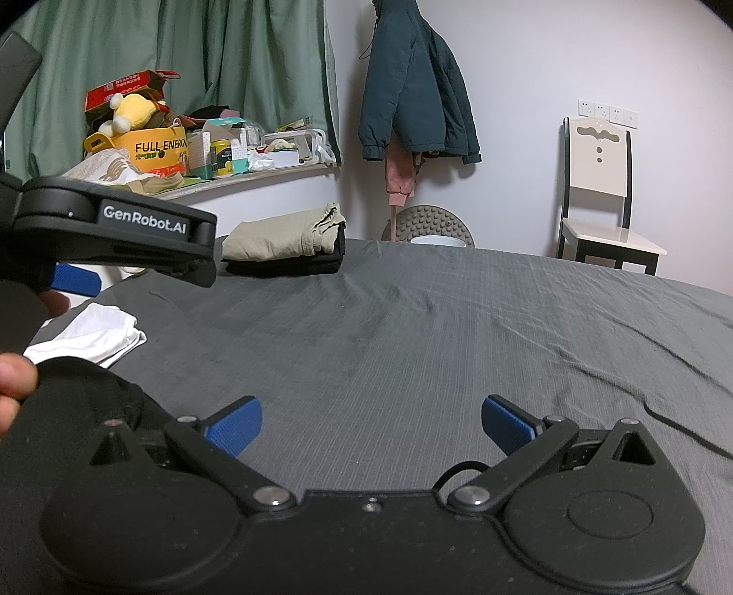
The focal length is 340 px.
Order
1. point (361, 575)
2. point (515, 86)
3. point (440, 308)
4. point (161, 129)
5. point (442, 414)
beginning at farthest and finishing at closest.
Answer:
point (515, 86)
point (161, 129)
point (440, 308)
point (442, 414)
point (361, 575)

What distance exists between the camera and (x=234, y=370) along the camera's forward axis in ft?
1.081

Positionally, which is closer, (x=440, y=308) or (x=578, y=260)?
(x=440, y=308)

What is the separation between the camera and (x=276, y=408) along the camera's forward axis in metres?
0.283

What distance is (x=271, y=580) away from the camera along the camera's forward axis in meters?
0.038

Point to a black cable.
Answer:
[687,430]

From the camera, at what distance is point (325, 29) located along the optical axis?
0.980 metres

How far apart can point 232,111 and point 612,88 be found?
1.803 metres

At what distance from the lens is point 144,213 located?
9.2 centimetres

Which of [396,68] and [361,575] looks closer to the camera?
[361,575]

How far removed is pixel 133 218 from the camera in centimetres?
8.9

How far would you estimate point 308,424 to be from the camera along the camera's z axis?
26.6cm

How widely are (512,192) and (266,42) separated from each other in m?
1.335

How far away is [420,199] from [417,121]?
54.6 cm

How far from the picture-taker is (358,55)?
1.306 metres

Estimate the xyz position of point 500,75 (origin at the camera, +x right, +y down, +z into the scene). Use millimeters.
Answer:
(609, -1167, 1223)

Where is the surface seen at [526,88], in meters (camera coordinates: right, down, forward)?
(0.731, -1.103, 1.216)

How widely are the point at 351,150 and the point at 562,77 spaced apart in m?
1.115
